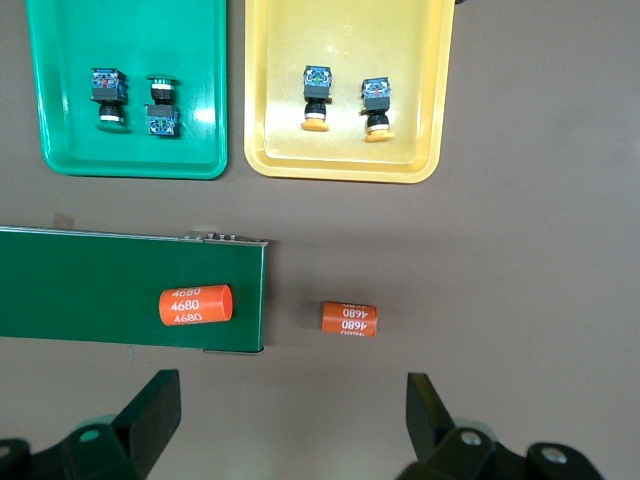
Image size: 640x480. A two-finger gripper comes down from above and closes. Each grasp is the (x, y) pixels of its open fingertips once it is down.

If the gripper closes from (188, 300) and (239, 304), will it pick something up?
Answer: No

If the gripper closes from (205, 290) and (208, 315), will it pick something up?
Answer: No

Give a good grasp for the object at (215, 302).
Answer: [[193, 280], [200, 327]]

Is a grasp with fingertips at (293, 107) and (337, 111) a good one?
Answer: Yes

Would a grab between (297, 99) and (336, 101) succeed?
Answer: Yes

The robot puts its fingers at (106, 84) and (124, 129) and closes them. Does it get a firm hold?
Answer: No

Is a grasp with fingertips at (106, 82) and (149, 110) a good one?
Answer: No

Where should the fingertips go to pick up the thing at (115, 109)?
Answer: [[112, 66], [116, 133]]

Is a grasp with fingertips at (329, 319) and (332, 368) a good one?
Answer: No

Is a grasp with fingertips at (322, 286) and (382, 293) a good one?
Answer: No

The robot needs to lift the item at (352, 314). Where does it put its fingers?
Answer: [[347, 290], [349, 340]]

